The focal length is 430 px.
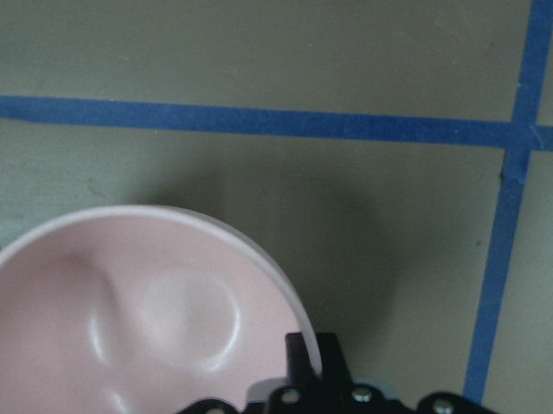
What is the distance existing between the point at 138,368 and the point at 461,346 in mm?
142

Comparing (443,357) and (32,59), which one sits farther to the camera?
(443,357)

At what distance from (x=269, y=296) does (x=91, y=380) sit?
3.14 inches

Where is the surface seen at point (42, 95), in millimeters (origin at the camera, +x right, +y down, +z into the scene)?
(-91, -43, 168)

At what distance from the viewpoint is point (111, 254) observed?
0.542 feet

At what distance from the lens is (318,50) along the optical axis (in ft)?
0.537

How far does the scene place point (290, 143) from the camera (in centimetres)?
17.2

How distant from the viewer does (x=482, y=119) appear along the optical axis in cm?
17.0

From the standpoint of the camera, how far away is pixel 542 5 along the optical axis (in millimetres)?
160

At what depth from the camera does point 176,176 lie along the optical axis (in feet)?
0.575

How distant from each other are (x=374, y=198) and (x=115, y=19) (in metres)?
0.122

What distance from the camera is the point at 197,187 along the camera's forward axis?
176mm

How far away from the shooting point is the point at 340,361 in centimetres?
13.5

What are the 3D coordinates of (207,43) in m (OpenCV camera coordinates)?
(-0.026, -0.062, 0.163)

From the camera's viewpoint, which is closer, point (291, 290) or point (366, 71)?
point (291, 290)

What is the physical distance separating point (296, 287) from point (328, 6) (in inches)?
4.46

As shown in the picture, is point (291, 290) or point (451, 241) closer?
point (291, 290)

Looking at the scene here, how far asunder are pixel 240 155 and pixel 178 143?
25 millimetres

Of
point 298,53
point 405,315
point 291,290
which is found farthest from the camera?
point 405,315

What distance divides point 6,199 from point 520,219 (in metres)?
0.213

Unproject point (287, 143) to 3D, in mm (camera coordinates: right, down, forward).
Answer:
(4, -26, 172)

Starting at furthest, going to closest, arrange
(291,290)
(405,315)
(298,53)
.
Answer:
(405,315), (298,53), (291,290)

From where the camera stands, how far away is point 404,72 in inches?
6.52
